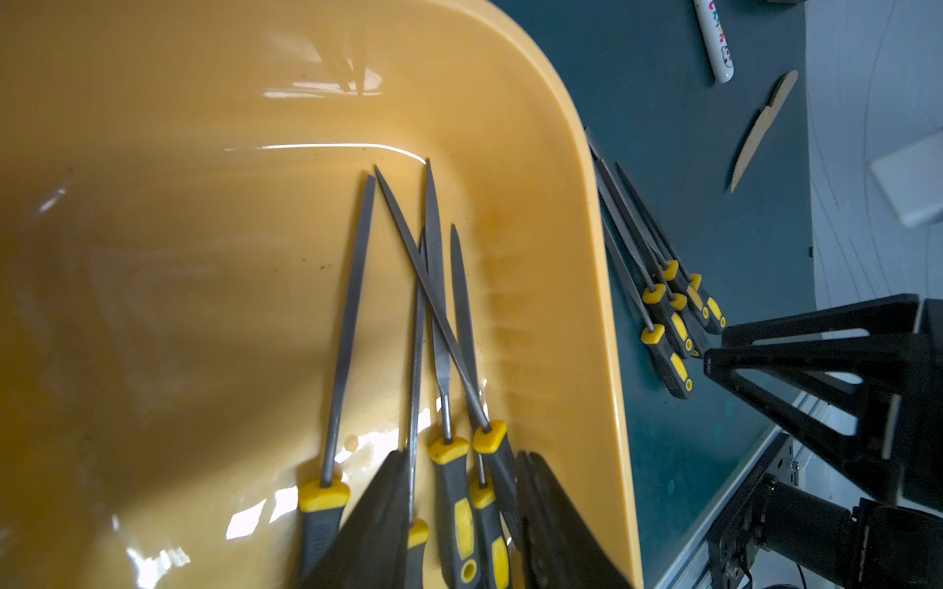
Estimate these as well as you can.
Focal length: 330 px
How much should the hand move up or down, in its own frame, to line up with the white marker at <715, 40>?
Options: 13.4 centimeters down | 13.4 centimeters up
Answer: 13.4 centimeters up
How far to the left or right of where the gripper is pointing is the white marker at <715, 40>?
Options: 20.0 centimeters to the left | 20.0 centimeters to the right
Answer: 20.0 centimeters to the right
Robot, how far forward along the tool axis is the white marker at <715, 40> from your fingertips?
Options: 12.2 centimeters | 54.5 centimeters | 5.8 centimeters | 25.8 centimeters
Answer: 25.8 centimeters
